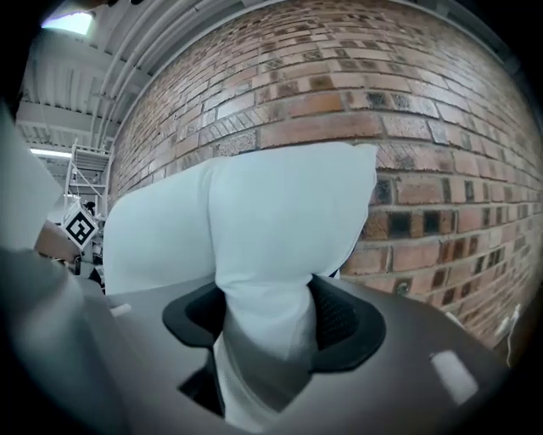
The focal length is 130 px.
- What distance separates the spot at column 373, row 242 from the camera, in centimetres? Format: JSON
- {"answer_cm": 18}
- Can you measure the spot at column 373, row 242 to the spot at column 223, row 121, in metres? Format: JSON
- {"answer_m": 0.42}
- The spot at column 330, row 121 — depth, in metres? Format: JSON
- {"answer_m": 0.19}
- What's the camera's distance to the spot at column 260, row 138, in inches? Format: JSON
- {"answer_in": 9}
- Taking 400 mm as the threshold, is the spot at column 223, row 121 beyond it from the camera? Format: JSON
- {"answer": false}
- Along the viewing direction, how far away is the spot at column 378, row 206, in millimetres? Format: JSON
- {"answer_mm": 176}
